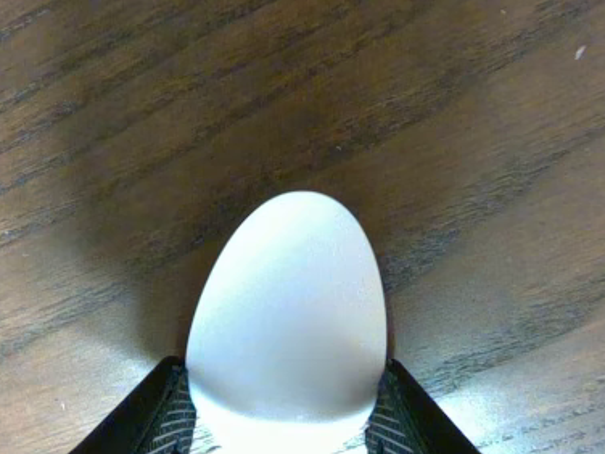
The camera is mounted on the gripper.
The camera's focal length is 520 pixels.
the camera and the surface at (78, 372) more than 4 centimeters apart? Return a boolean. true
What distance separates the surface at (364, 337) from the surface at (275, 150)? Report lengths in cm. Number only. 3.5
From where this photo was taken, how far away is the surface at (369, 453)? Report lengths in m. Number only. 0.101
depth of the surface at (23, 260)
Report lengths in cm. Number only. 9.0
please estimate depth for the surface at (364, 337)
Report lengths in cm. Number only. 9.1
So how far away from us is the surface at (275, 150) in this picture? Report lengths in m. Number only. 0.082
